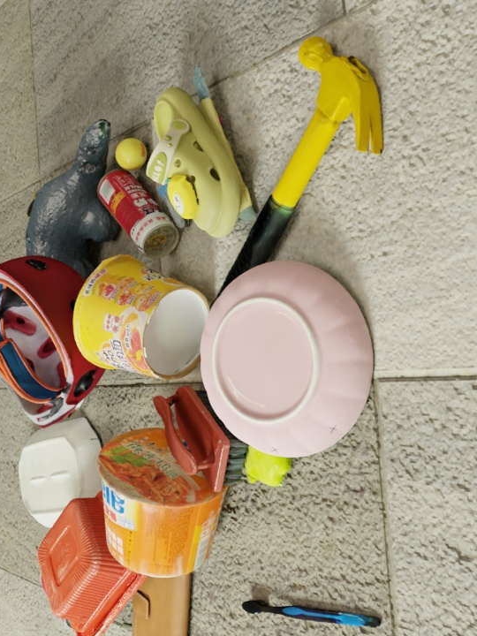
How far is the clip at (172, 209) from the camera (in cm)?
96.2
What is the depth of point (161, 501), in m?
0.854
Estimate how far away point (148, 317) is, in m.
0.878
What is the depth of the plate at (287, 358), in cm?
78.1
